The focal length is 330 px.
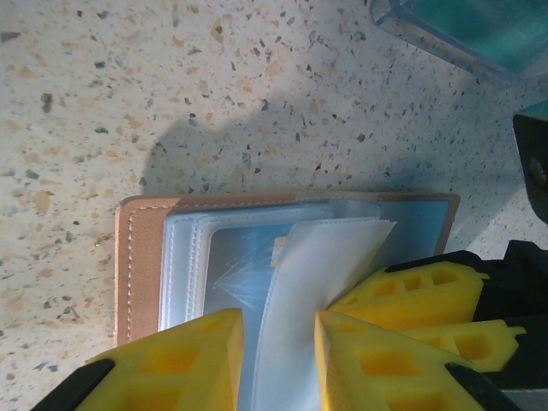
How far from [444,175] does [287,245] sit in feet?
0.34

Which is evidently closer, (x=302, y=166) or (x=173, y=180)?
(x=173, y=180)

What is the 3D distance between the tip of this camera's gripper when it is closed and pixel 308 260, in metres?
0.03

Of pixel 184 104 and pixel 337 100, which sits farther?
pixel 337 100

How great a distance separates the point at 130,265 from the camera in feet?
0.31

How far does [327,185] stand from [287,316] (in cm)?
5.2

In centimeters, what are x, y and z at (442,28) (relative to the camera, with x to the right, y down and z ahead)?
(6.4, -6.7, 12.6)

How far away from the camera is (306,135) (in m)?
0.12

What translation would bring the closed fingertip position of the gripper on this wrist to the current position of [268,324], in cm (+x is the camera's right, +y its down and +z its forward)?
(-0.3, 0.9, 2.9)

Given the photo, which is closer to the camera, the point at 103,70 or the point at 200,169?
the point at 103,70

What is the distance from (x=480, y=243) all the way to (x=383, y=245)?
0.11 metres

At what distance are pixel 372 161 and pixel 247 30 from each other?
0.241 ft

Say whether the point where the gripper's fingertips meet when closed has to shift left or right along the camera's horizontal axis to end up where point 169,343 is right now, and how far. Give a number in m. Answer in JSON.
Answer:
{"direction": "left", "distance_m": 0.023}

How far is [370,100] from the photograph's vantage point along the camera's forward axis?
12.9 cm

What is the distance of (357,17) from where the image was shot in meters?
0.12

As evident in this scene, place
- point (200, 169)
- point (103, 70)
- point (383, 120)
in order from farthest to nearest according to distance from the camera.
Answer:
point (383, 120) → point (200, 169) → point (103, 70)

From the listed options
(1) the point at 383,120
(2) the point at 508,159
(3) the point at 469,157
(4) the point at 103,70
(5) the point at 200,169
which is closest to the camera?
(4) the point at 103,70

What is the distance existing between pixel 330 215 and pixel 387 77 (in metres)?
0.06

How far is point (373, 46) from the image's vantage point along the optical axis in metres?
0.12

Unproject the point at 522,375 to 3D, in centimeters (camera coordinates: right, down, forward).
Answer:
(6.6, 4.5, 8.7)

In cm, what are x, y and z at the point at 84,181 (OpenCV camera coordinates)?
(-5.0, -0.6, 8.7)

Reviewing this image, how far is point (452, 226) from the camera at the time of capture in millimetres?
190

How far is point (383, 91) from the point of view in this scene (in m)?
0.13

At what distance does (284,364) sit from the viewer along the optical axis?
13.1 cm

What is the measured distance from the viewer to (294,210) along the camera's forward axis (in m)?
0.12

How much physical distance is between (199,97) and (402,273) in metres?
0.11

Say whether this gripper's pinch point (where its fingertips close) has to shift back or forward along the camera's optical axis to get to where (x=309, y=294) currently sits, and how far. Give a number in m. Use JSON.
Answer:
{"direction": "forward", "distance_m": 0.034}
